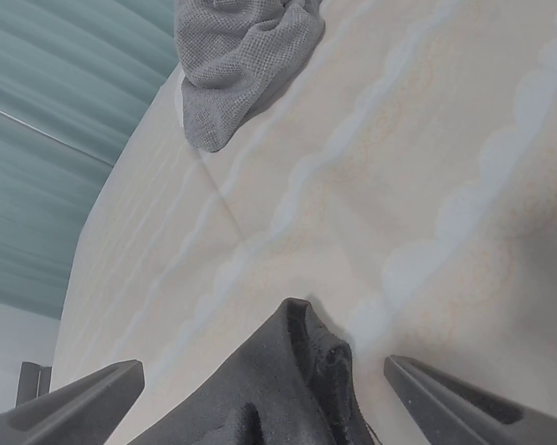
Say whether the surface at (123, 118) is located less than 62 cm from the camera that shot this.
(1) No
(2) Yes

(1)

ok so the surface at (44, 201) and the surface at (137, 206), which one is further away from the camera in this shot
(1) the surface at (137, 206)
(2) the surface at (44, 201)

(2)

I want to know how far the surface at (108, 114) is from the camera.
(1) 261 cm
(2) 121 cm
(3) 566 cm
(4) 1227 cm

(2)

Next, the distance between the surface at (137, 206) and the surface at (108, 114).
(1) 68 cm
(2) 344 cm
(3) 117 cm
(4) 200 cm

(3)

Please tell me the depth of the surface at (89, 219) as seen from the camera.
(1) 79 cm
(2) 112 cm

(2)

